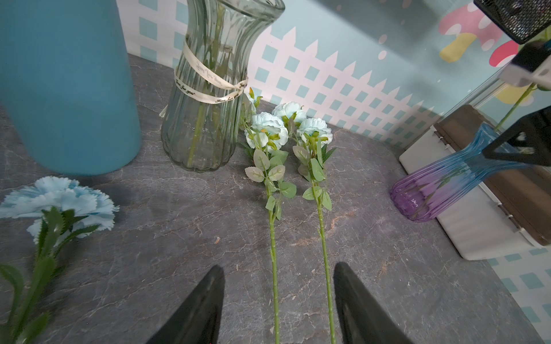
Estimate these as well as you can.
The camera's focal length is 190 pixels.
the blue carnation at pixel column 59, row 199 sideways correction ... left 0.17 m
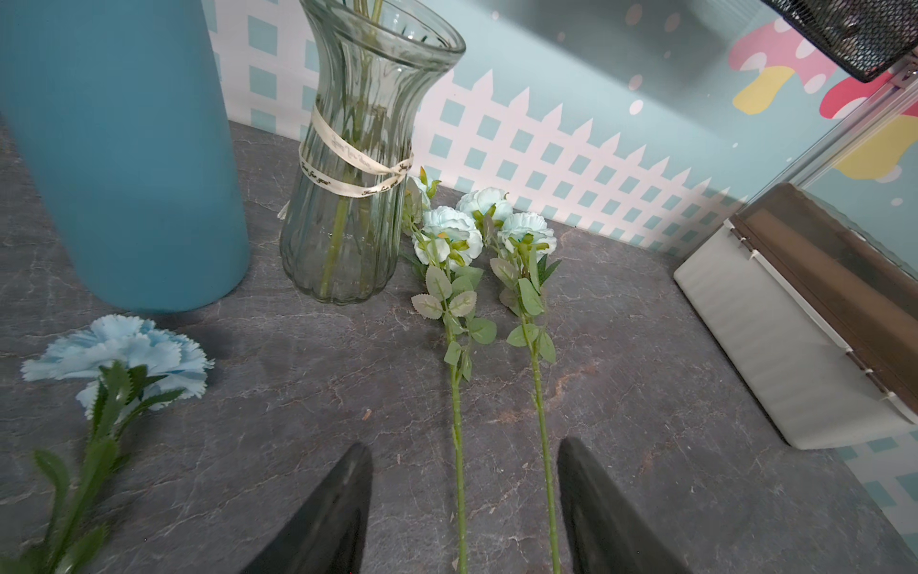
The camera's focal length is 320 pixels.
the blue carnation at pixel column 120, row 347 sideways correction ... left 0.18 m
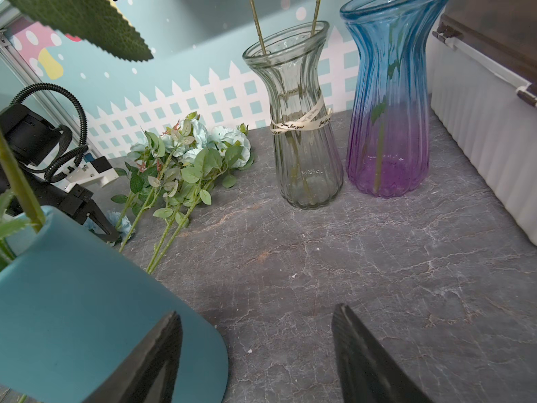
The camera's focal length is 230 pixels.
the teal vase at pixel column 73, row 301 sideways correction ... left 0.09 m
